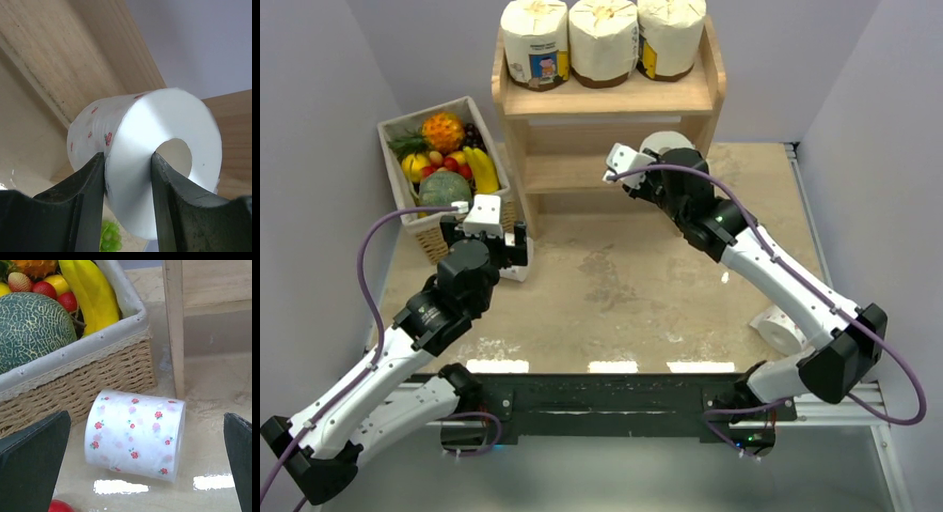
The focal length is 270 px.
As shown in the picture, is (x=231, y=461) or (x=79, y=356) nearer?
(x=231, y=461)

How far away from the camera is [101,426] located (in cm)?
33.6

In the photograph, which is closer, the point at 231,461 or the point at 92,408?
the point at 231,461

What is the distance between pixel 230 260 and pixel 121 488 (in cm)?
33.6

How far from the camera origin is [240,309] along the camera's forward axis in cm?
25.7

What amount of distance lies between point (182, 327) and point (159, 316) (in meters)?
0.27

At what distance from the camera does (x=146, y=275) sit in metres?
0.61

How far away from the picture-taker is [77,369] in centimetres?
35.0

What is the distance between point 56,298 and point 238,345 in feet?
1.11

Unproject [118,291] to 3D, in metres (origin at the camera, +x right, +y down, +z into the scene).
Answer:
(-0.010, -0.134, 0.375)

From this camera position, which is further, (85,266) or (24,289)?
(24,289)

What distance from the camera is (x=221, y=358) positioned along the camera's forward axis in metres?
0.46

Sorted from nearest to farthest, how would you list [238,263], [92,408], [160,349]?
[238,263] → [92,408] → [160,349]

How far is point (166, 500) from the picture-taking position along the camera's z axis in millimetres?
375

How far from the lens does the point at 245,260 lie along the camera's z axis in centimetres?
27.4

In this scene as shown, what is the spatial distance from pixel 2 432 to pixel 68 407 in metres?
0.09

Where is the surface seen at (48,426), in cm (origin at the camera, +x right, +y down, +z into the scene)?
(-3.5, 1.8, 12.6)

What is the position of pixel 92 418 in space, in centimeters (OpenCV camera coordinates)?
(-4.1, 4.0, 34.2)

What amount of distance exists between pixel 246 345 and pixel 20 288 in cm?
40.1

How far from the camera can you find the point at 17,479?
100 mm

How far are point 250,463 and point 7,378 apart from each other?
0.27m

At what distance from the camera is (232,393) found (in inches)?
16.88

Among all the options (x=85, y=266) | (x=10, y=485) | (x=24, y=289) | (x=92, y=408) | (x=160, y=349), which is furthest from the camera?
(x=160, y=349)
